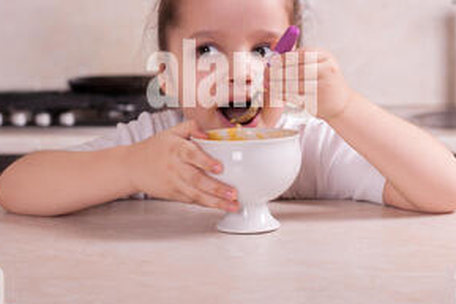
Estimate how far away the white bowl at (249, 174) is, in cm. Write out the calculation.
Endpoints: (194, 141), (299, 141)
True size ≈ 11.4 cm
Apparent size = 299 - 194 = 105 px
Focal length ≈ 770 px
Distance from the camera = focal length × true size / apparent size = 770 × 11.4 / 105 = 83.6 cm
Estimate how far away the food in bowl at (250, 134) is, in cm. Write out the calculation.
Endpoints: (205, 133), (297, 133)
True size ≈ 10.7 cm
Apparent size = 297 - 205 = 92 px
Distance from the camera = focal length × true size / apparent size = 770 × 10.7 / 92 = 89.6 cm
